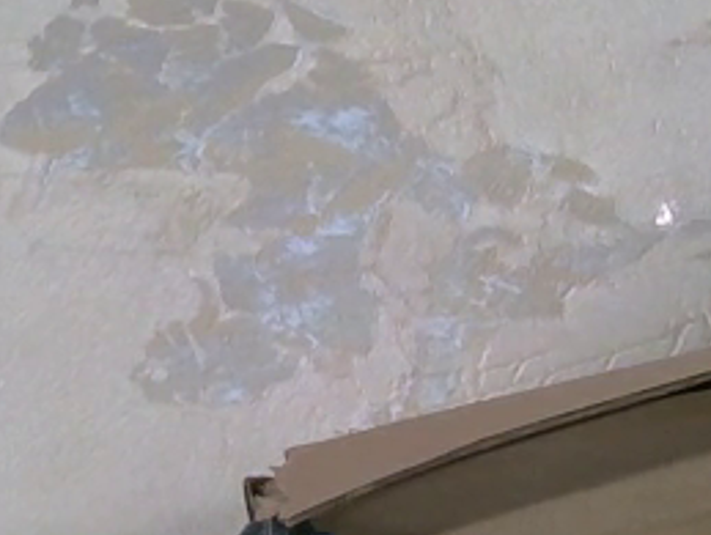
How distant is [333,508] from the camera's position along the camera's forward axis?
147 mm

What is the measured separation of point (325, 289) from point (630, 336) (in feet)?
0.244

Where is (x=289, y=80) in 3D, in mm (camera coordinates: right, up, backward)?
(-18, 50, -296)

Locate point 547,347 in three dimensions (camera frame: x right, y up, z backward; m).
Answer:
(0.046, -0.019, -0.256)

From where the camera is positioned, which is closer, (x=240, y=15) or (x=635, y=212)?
(x=635, y=212)

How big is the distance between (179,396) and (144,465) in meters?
0.018

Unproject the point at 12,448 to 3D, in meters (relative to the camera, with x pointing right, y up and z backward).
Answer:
(-0.080, -0.042, -0.244)

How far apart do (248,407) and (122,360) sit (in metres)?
0.033

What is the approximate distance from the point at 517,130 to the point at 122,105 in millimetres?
106

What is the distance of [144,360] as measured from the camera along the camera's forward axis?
0.255 m

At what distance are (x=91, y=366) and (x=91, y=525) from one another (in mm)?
39

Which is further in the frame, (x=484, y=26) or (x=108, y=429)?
(x=484, y=26)

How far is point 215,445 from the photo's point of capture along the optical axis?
0.802ft

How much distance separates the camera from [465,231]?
0.272 meters

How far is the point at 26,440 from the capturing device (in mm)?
245

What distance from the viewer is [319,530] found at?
0.474 feet

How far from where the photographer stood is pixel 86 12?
0.310 meters

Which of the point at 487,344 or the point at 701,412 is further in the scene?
the point at 487,344

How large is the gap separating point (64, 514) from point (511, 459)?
126 millimetres

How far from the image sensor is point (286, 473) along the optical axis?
15.2 centimetres

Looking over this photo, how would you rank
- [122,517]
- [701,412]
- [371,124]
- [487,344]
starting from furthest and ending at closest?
[371,124] > [487,344] > [122,517] > [701,412]

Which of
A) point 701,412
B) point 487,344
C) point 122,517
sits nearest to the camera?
point 701,412

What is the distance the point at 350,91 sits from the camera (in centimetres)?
29.5
